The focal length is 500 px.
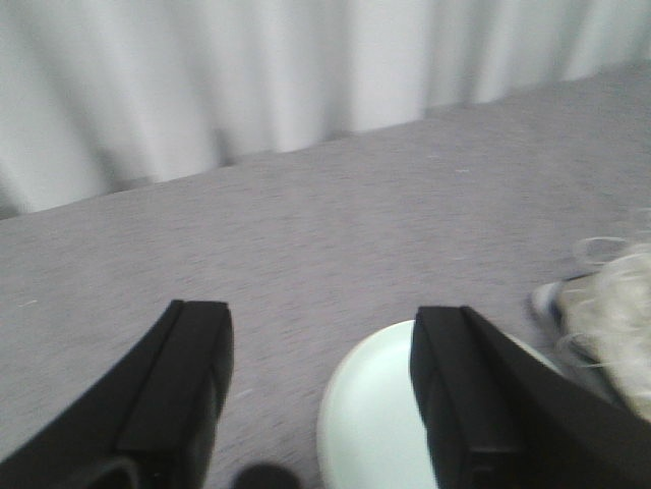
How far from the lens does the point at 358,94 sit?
579 millimetres

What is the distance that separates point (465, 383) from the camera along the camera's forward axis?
0.09 meters

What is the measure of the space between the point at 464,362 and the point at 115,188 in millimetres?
525

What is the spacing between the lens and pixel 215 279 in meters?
0.46

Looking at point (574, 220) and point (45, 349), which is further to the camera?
point (574, 220)

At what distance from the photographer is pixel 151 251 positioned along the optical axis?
0.48 metres

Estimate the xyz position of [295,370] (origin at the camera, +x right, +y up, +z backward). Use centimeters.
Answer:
(-2.4, -11.6, -39.2)

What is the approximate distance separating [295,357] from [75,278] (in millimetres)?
220

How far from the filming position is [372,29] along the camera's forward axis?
512 mm

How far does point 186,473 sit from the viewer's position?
7.7cm

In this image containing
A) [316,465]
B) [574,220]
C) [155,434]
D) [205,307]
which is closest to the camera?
[155,434]

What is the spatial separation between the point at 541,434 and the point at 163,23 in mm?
448

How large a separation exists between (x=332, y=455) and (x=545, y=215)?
0.31m

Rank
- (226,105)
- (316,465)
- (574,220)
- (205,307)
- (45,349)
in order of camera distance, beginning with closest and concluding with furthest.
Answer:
(205,307) < (316,465) < (45,349) < (574,220) < (226,105)

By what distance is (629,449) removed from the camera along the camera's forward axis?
0.212ft

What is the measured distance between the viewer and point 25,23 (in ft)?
1.35

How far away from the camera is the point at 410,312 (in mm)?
424

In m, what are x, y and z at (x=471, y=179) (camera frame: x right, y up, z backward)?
(0.154, 0.045, -0.532)

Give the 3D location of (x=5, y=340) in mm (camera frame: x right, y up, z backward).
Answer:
(-267, -99, -419)

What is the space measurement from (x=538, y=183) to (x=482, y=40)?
0.589 ft

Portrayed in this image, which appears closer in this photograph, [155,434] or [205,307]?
[155,434]

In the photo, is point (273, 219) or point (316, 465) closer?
point (316, 465)

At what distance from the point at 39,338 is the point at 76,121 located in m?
0.21
